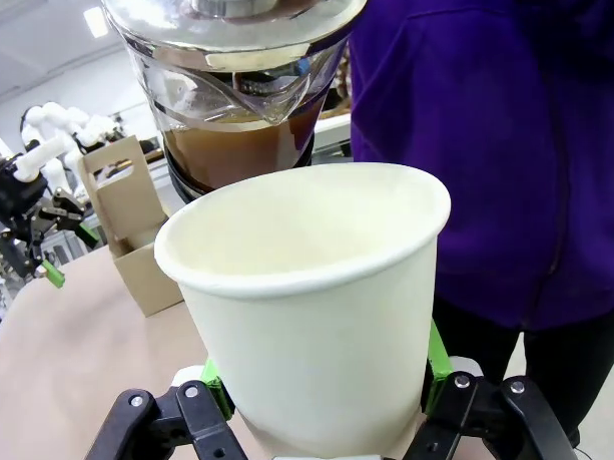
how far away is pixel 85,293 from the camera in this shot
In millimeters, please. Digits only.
568
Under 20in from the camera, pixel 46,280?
no
